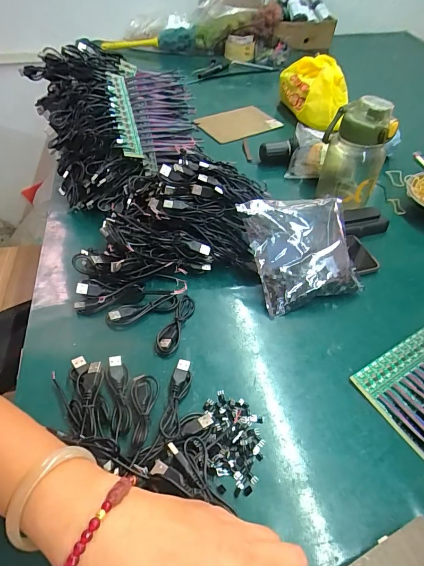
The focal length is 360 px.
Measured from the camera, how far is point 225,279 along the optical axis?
0.488 m

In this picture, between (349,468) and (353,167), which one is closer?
(349,468)

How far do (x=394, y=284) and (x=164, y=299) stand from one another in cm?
32.1

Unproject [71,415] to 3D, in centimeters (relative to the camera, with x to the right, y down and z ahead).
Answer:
(-13.7, 12.9, 34.8)

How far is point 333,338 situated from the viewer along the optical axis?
434 millimetres

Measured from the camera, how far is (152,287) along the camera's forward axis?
46.9 centimetres

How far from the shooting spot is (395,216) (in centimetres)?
60.1

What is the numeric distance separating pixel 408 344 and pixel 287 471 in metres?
0.210

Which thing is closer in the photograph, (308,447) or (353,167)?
(308,447)

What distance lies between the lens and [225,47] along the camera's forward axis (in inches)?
40.13

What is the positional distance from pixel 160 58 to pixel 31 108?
1.680 ft

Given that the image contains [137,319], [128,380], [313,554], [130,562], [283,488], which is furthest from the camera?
[137,319]

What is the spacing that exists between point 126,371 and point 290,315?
21.4 cm

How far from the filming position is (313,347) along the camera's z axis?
1.393 ft

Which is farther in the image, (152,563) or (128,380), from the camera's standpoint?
(128,380)

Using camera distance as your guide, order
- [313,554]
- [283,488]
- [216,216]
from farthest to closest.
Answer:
[216,216], [283,488], [313,554]

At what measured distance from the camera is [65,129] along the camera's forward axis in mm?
536

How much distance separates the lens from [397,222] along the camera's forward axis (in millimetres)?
595

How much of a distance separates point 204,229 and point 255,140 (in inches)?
14.68

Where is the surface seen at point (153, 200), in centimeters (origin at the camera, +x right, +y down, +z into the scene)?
(-8.1, -11.5, 49.9)

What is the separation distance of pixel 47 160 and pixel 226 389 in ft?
4.130

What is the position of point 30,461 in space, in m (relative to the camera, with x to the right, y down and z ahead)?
(-0.115, 0.113, 0.225)

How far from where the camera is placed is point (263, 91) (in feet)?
3.348
